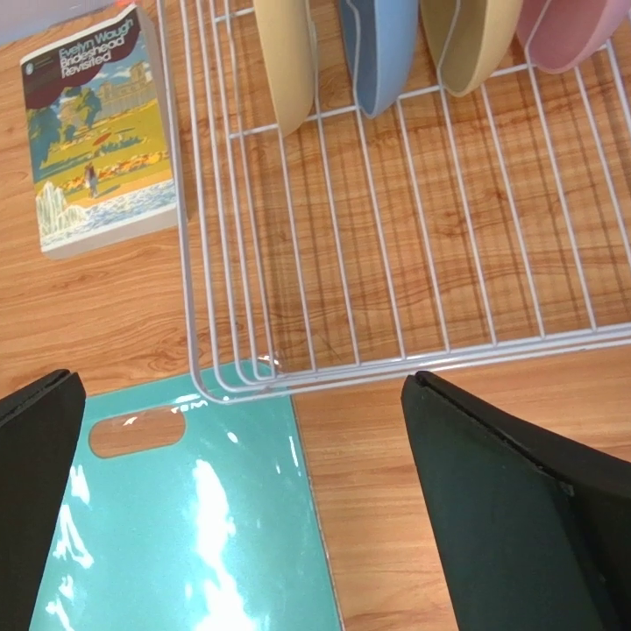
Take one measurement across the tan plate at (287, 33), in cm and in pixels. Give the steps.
Actual size ≈ 3.1 cm
Opposite edges: (265, 68), (315, 59)
Size in the image = sqrt((315 - 265)^2 + (68 - 59)^2) = 51 px
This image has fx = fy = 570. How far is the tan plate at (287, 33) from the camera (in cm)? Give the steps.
Distance = focal length * actual size / size in the image = 570 * 3.1 / 51 = 34.6 cm
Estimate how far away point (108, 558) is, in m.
0.433
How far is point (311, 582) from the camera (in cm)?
39.0
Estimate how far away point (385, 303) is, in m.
0.412
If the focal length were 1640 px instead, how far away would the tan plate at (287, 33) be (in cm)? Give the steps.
Distance = focal length * actual size / size in the image = 1640 * 3.1 / 51 = 99.7 cm
